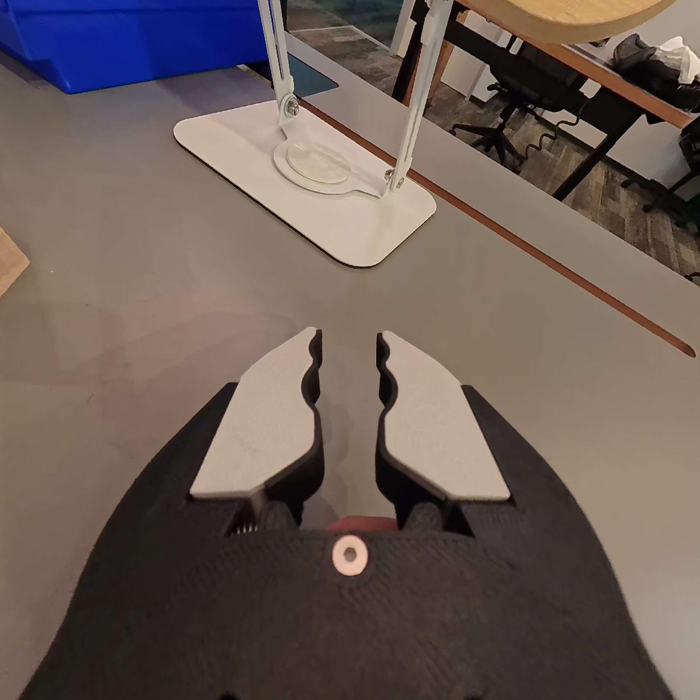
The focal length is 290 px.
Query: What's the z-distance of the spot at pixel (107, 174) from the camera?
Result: 21.9 centimetres
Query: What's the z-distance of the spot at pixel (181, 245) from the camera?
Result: 20.5 centimetres
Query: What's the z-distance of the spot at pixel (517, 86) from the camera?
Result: 186.8 centimetres
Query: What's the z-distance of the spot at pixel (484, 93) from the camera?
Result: 302.9 centimetres
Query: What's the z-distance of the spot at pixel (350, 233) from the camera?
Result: 25.6 centimetres
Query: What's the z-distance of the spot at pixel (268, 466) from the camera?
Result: 6.9 centimetres
